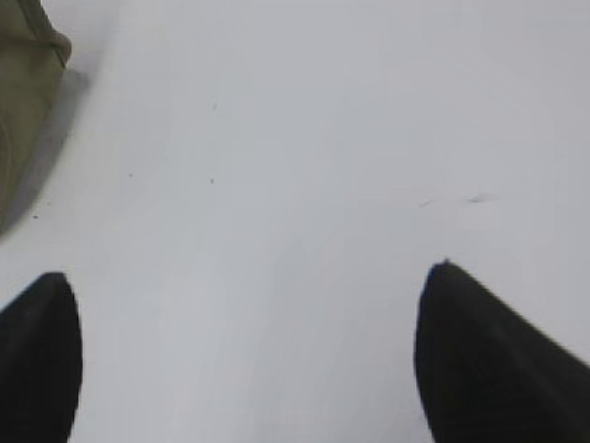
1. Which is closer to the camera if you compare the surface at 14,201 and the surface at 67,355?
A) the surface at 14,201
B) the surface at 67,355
B)
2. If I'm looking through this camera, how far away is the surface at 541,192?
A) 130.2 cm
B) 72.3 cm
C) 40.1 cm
C)
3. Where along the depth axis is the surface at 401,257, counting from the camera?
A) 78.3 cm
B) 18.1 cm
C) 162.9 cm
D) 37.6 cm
D)
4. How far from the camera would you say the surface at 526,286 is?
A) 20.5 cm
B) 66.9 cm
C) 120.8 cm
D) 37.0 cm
D)
